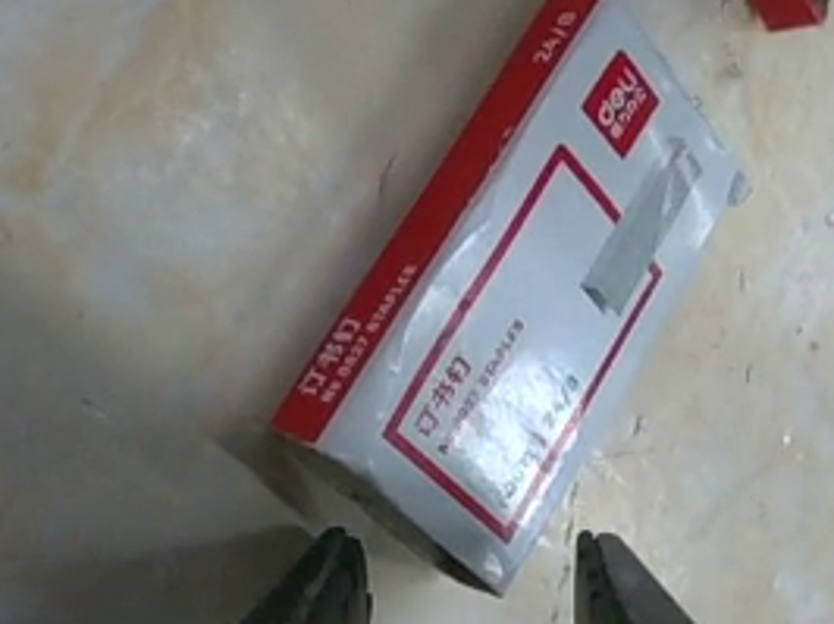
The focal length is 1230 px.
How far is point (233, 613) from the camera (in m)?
0.14
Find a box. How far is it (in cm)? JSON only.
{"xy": [459, 393], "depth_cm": 14.4}
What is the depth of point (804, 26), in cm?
18.5
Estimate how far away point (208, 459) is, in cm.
13.7
